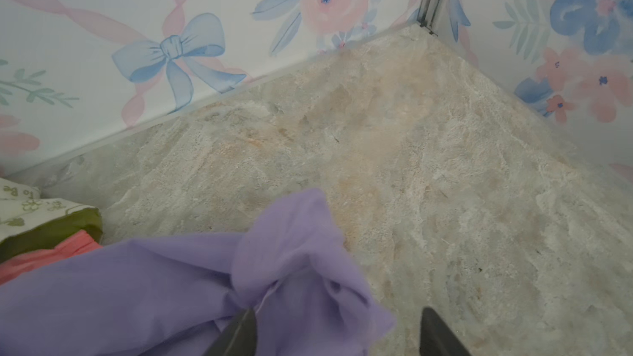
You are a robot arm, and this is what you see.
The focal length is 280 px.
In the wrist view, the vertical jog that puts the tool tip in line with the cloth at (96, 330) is 11.3 cm down.
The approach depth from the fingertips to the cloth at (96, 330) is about 7.7 cm.
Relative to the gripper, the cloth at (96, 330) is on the left.
